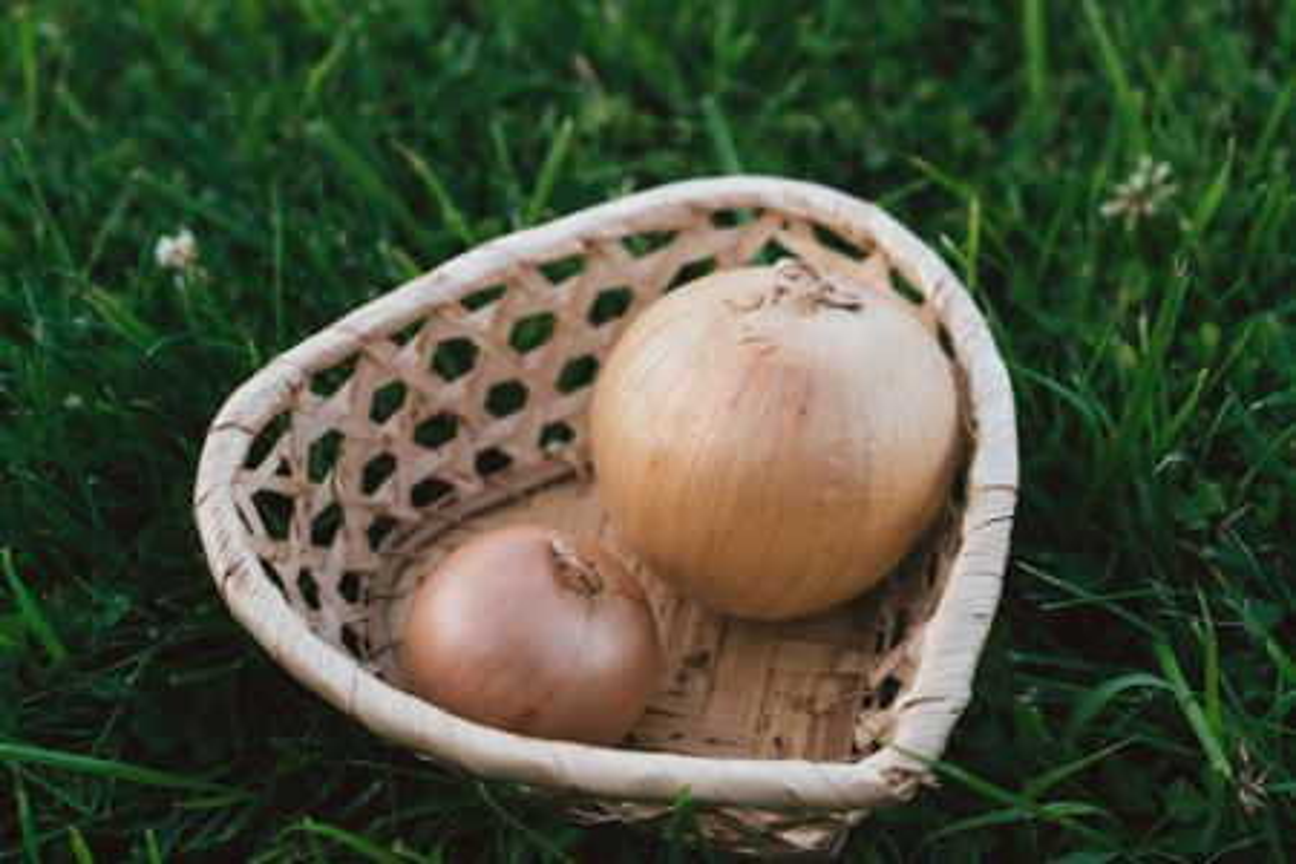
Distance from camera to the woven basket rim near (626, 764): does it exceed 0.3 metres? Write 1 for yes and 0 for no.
1
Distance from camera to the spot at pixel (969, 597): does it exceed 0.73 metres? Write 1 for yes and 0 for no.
0
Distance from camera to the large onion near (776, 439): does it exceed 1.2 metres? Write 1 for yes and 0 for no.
0
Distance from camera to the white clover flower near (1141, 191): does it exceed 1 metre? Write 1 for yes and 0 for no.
0
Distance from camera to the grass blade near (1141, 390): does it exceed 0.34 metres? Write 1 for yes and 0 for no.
1
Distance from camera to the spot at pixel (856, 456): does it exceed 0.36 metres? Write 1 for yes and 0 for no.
1
